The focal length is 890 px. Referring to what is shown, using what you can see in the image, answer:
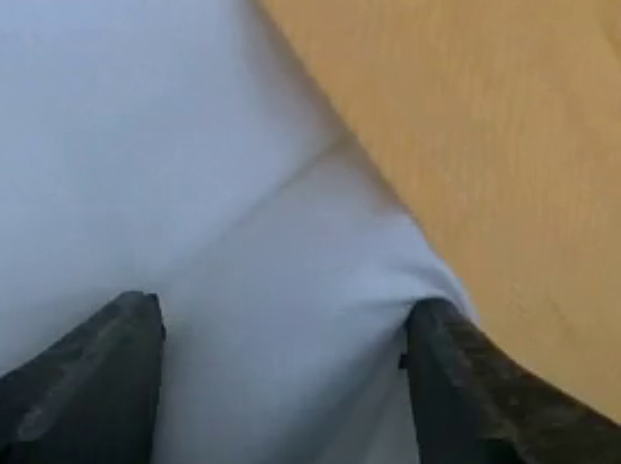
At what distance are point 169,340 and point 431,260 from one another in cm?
4.3

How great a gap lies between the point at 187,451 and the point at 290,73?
62 mm

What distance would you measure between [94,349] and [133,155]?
0.033 metres

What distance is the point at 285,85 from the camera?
0.146 meters

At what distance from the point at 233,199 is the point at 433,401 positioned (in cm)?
4.5

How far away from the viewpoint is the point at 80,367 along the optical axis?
0.362 feet

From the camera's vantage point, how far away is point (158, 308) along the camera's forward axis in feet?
0.467

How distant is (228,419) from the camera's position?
5.31 inches

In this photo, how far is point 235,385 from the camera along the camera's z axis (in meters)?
0.136

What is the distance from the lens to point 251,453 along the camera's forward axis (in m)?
0.135

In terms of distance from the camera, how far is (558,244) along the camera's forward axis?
16.0 centimetres

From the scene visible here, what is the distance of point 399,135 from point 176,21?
0.041 meters

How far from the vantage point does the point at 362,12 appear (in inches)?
5.93

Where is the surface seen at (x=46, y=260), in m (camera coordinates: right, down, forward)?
(-0.038, 0.004, 0.130)

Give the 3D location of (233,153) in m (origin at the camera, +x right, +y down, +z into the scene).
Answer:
(-0.012, -0.013, 0.142)

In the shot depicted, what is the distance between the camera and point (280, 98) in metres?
0.145

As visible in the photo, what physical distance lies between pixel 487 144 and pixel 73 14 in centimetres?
7.3

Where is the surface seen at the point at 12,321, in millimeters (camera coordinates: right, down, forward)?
(-42, 13, 127)
